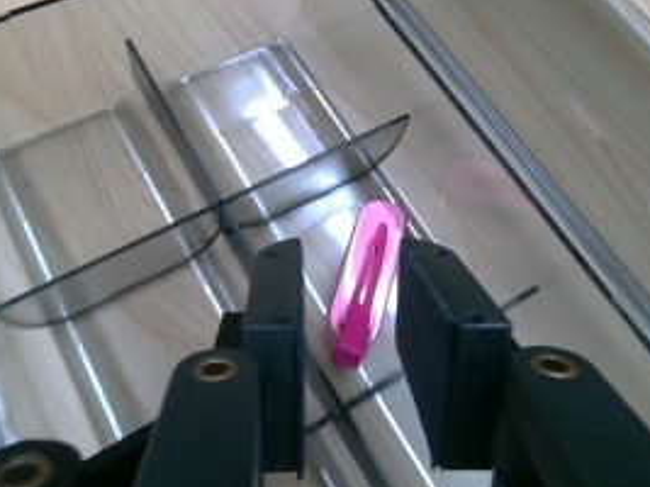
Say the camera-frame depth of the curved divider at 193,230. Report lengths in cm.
Approximately 13.9cm.
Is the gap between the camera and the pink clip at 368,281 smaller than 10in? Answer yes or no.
Yes.
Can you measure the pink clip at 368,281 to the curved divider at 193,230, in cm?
roughly 5.1cm
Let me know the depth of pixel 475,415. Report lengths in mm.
Somewhere near 76mm.
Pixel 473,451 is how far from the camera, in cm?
Somewhere near 7.7cm.
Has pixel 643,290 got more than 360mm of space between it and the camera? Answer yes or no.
No.
